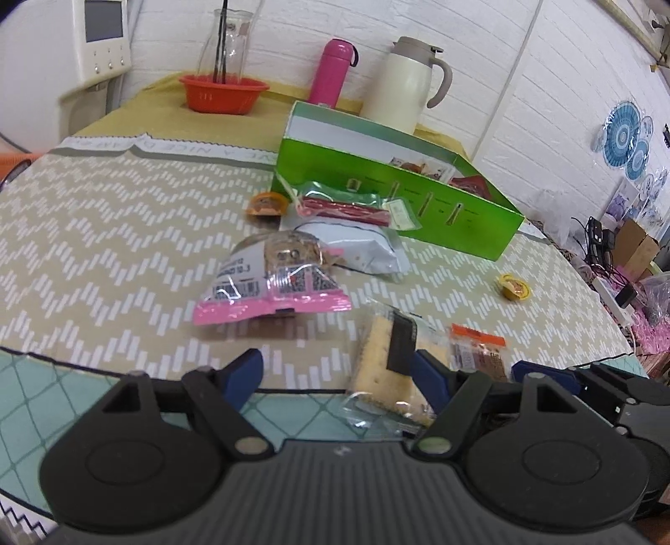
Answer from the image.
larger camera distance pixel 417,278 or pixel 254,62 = pixel 254,62
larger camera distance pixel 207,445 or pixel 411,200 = pixel 411,200
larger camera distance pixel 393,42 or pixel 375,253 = pixel 393,42
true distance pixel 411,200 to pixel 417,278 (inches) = 3.1
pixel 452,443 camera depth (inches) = 2.4
